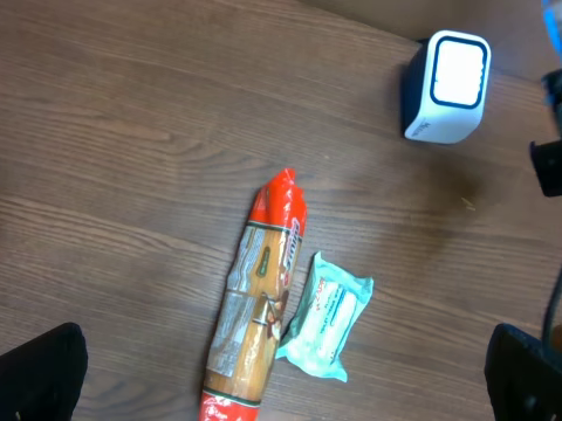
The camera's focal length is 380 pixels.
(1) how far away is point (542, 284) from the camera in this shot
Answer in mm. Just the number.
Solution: 521
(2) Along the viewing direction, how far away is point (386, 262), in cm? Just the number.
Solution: 48.6
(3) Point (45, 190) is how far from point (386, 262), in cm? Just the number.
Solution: 41.7
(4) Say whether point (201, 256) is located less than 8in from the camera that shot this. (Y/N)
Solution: N.
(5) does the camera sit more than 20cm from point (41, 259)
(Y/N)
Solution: Y.
